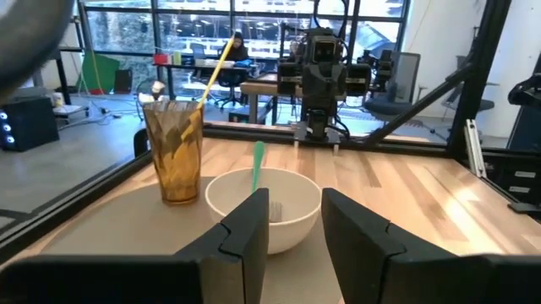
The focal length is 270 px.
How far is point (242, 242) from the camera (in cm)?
6.4
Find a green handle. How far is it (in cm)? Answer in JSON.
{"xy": [256, 160], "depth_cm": 43.7}
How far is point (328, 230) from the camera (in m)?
0.10
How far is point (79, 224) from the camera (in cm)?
39.0
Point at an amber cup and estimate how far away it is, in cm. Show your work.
Location: (173, 117)
Opposite edges: (152, 152), (200, 152)
Span in the image = 200 - 152 = 48 px
Actual span ≈ 7.1 cm
Depth = focal length × actual span / span in the image = 270 × 7.1 / 48 = 39.9 cm
